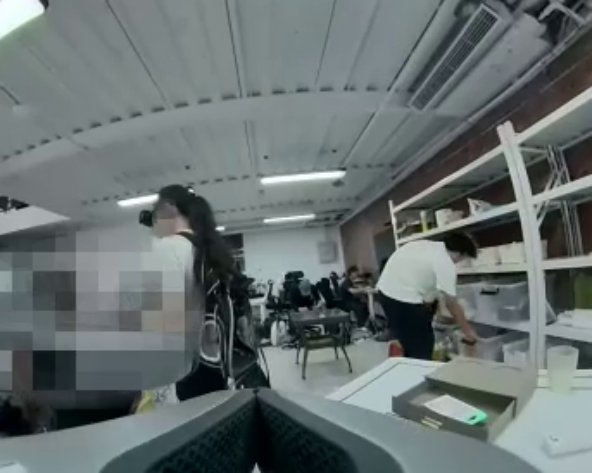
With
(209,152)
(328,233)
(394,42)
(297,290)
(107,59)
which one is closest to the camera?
(107,59)

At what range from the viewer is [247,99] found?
95.15 inches

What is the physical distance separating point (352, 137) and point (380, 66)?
4.411 ft

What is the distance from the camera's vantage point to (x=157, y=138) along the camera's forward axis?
2.738 m

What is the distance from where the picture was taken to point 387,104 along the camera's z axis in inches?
102.45

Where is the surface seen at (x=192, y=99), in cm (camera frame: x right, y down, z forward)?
(-97.1, -136.4, 227.8)

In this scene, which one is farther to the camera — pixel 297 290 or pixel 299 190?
pixel 299 190

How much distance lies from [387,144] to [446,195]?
1.341 m

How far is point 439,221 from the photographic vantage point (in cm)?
269.2

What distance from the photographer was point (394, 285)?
1945 millimetres

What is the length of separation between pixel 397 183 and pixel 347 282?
2001 mm

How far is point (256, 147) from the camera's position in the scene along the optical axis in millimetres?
3453

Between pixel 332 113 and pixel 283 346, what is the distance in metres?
3.324

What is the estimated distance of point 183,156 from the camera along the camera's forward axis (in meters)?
3.266

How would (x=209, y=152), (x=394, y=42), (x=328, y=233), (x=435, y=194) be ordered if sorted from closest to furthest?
(x=394, y=42), (x=435, y=194), (x=209, y=152), (x=328, y=233)

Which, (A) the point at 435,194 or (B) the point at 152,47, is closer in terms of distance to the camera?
(B) the point at 152,47

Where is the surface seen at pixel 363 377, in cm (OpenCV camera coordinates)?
(22.2, 43.7, 75.4)

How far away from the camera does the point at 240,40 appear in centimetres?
174.2

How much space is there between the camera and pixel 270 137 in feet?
10.745

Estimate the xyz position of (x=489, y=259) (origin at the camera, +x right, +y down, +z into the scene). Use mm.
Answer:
(1604, 164, 1948)

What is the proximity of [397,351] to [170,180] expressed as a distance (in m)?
4.062

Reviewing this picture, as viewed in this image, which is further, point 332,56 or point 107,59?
point 332,56

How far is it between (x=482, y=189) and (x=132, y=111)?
3747mm
